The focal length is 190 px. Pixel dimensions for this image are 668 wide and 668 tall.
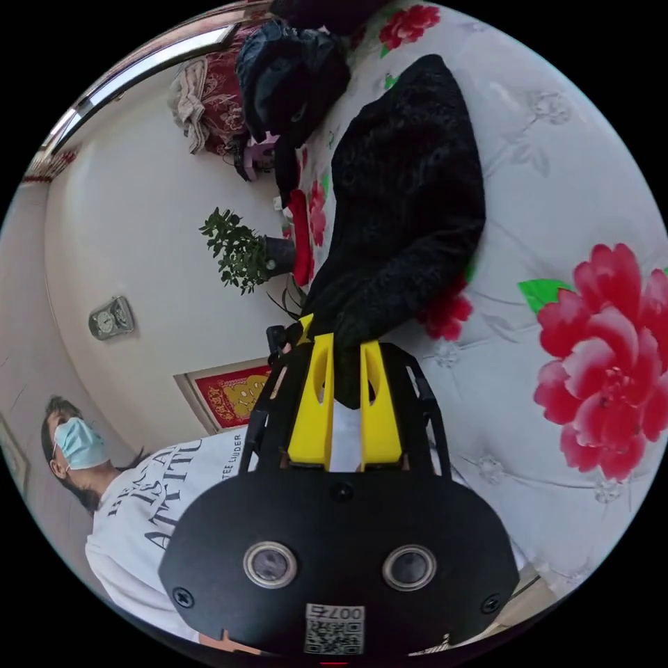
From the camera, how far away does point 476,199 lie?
0.290 ft

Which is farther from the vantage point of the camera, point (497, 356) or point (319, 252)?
point (319, 252)

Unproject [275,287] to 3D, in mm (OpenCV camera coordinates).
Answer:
(-367, -326, 1147)

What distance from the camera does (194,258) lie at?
0.955 meters

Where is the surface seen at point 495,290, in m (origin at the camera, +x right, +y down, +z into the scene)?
(0.110, -0.034, 0.105)

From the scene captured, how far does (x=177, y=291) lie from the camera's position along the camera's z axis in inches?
39.07

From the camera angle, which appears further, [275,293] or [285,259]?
[275,293]

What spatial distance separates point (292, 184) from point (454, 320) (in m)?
0.824

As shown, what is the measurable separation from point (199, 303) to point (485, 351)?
1.399 meters

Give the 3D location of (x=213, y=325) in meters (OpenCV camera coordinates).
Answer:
(-0.823, -0.099, 1.167)

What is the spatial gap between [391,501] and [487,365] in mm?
129

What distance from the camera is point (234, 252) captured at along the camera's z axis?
76.4 centimetres

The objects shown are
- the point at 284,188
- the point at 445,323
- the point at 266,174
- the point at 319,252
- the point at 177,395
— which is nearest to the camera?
the point at 445,323

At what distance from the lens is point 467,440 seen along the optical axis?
0.462 ft

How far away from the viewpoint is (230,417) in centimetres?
164.3

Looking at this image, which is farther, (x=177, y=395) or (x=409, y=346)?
(x=177, y=395)

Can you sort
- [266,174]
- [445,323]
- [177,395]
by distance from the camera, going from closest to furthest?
[445,323] < [266,174] < [177,395]

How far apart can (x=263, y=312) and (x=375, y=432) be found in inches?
50.84

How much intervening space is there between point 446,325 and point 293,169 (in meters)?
0.826

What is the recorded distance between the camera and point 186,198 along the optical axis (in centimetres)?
77.8

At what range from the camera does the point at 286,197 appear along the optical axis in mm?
720

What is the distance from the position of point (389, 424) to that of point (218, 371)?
1.666m

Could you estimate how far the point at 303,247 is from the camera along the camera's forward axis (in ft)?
2.134
